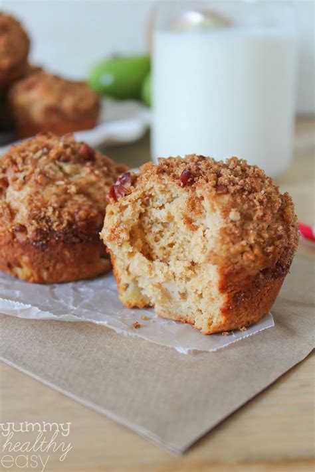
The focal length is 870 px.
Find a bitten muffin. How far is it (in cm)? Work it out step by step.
Position in the image: (201, 240)
Endpoints: (105, 218), (290, 261)
Size in the image = √((290 - 105)² + (261 - 218)²) = 190 px
True size ≈ 7.2 cm
Distance = focal length · true size / size in the image = 870 · 7.2 / 190 = 33.0 cm
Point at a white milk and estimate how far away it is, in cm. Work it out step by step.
Position in the image: (225, 95)
Endpoints: (153, 77), (293, 113)
Size in the image = √((293 - 153)² + (113 - 77)²) = 145 px
True size ≈ 7.6 cm
Distance = focal length · true size / size in the image = 870 · 7.6 / 145 = 45.6 cm
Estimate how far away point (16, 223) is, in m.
0.35
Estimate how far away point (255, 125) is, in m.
0.47
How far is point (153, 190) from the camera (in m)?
0.33
